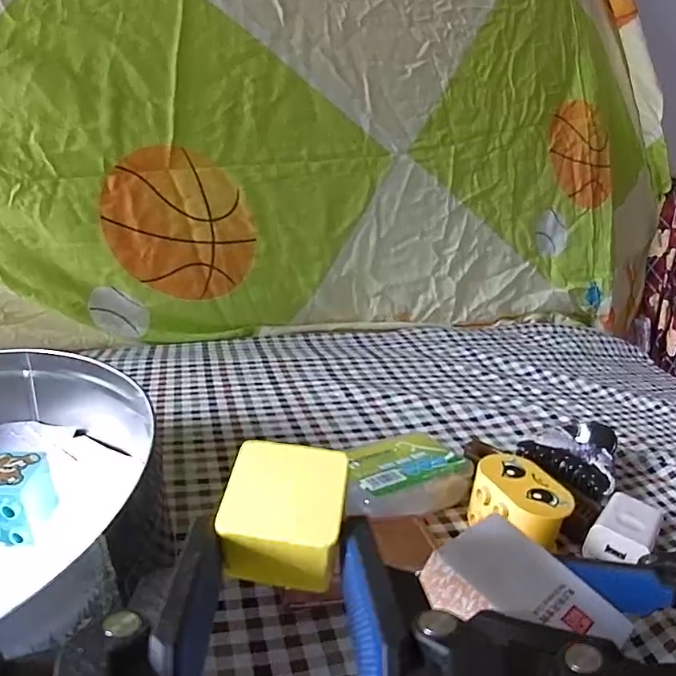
Is the yellow block at pixel [278, 519] narrow enough relative to a 2.6 inches gripper opening?
Yes.

The yellow block at pixel [278, 519] stays where it is. Does the blue bear brick at pixel [11, 497] need to be moved left or right to reach it?
Right.

To reach the yellow block at pixel [278, 519], which is stationary, would the blue bear brick at pixel [11, 497] move closer to the camera or farther from the camera?
Closer.

